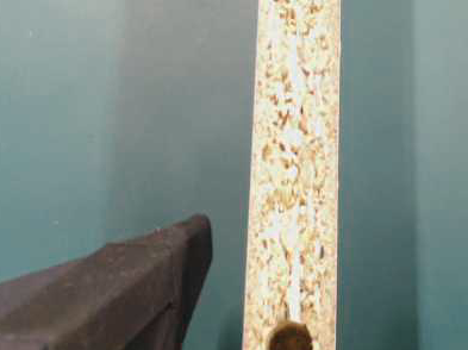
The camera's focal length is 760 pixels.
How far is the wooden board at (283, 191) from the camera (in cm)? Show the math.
Real size ≈ 1.5 cm
Endpoints: (250, 191), (337, 192)
Size in pixels = √((337 − 250)² + (192 − 191)²) = 87 px
Distance from the camera = focal length × real size / size in pixels = 760 × 1.5 / 87 = 13.1 cm
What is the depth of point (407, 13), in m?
0.20
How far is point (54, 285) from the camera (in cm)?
10.7
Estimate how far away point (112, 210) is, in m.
0.19
